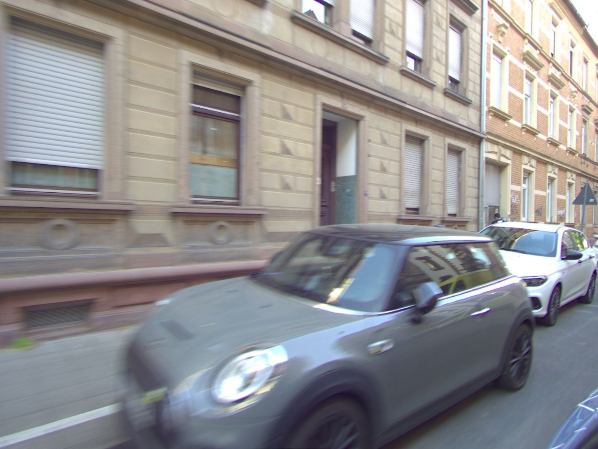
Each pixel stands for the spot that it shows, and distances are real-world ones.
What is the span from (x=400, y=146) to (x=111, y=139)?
6377 millimetres

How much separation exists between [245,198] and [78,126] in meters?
2.55

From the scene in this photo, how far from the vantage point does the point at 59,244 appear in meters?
4.27

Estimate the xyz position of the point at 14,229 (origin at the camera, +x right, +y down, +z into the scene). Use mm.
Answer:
(-3126, 53, 4016)

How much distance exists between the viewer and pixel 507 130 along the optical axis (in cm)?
1306

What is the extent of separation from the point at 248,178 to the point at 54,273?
9.83ft

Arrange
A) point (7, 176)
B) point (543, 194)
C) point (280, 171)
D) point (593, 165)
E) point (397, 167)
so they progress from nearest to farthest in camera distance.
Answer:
point (7, 176)
point (280, 171)
point (397, 167)
point (543, 194)
point (593, 165)

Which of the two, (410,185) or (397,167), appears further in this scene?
(410,185)

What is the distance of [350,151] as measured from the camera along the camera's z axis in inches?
322

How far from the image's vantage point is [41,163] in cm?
437

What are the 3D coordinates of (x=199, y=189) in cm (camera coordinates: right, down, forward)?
(-157, -53, 584)

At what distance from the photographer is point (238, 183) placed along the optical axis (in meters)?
6.16

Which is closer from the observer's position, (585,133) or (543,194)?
(543,194)

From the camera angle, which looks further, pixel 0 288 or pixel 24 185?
pixel 24 185

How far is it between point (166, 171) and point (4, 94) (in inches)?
74.8

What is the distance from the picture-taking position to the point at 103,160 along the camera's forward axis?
475cm

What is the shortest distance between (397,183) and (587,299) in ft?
14.3

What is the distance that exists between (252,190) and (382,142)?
12.1 feet

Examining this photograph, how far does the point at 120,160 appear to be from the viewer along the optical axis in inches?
184

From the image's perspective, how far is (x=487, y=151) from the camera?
1196 cm

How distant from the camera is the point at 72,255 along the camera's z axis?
170 inches

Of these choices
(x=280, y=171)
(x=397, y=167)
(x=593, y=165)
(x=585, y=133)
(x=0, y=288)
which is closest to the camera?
(x=0, y=288)

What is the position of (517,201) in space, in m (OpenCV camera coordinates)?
(8.07, -0.81, 13.85)
